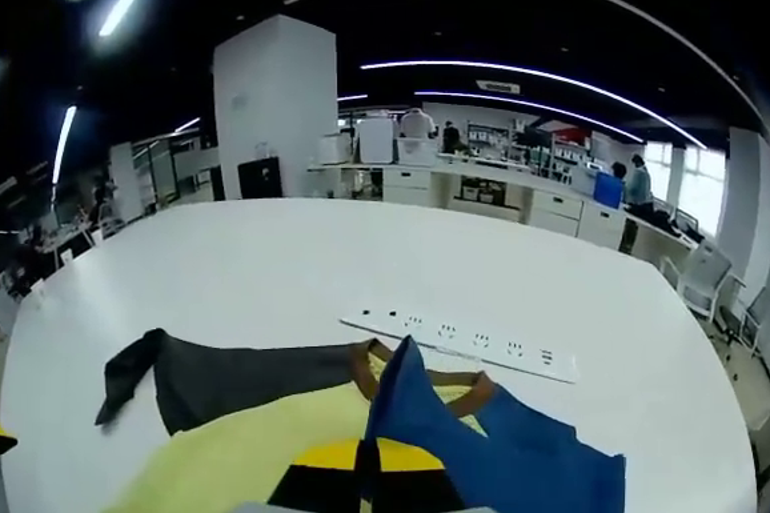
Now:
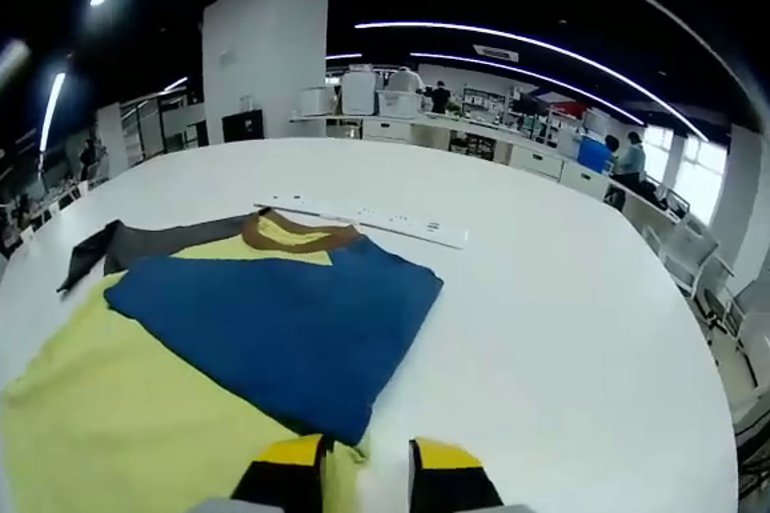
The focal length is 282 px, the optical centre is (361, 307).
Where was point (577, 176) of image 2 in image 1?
[597, 216]
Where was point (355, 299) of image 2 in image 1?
[524, 478]
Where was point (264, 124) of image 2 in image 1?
[281, 173]
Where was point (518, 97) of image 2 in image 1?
[522, 130]
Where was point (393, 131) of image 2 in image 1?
[414, 180]
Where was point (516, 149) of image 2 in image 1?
[537, 195]
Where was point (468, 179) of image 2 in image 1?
[536, 264]
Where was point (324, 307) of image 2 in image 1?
[502, 494]
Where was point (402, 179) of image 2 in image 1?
[483, 273]
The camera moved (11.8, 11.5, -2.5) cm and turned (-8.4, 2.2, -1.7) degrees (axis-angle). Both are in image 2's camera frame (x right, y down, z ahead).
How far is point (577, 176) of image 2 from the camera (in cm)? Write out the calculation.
In image 1: (597, 216)
Lens distortion: too large to triangulate
Depth ≈ 138.3 cm
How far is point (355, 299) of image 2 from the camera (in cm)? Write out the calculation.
In image 1: (524, 478)
Lens distortion: too large to triangulate
Depth ≈ 20.5 cm
